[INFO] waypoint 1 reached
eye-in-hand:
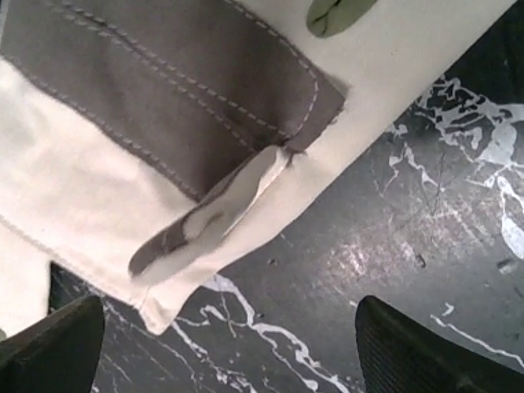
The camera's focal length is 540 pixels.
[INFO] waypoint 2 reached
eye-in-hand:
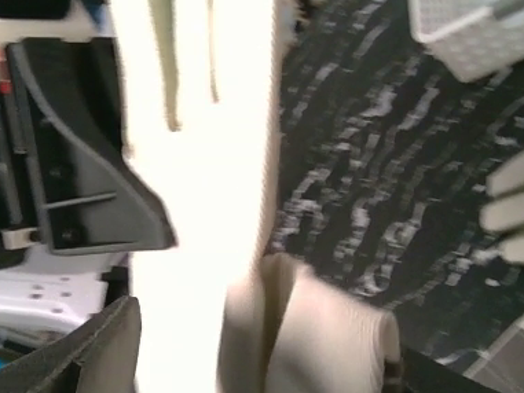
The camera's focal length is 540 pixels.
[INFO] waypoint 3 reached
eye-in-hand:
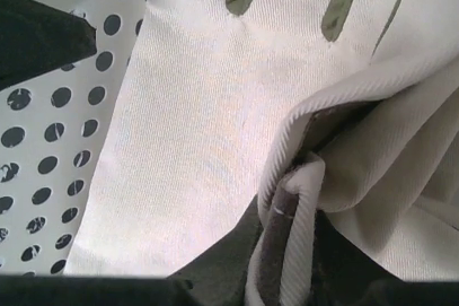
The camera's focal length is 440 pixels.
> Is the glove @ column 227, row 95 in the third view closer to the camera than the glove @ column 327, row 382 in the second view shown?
nope
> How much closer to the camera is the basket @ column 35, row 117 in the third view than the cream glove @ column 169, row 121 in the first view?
47mm
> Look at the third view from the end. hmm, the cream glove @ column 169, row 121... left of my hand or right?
left
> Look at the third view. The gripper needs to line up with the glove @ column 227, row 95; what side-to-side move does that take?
left by 22mm
